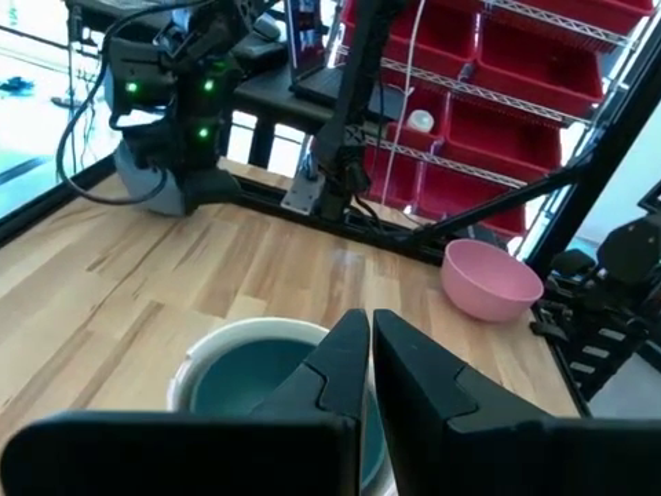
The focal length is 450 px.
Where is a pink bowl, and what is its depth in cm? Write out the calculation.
Location: (488, 301)
Endpoints: (444, 261), (530, 304)
Span in pixels = √((530 − 444)² + (304 − 261)²) = 96 px
Physical span ≈ 12.9 cm
Distance = focal length × physical span ÷ span in pixels = 450 × 12.9 ÷ 96 = 60.5 cm
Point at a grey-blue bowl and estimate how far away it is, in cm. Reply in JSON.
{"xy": [237, 380], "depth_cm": 36.7}
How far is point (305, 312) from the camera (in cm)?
56.9
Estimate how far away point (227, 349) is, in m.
0.37
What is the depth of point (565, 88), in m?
2.01
